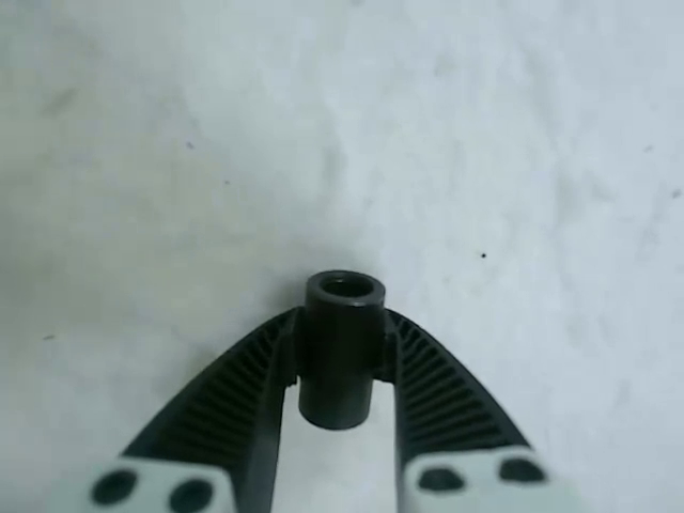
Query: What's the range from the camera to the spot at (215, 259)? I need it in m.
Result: approximately 0.131 m
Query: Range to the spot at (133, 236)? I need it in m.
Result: approximately 0.128 m
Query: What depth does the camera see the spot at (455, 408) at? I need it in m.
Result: approximately 0.092 m
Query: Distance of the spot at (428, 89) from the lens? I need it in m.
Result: approximately 0.126 m
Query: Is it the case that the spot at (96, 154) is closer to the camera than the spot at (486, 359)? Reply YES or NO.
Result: YES
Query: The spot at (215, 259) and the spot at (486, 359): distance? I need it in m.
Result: approximately 0.086 m
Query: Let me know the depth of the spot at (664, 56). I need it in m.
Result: approximately 0.129 m
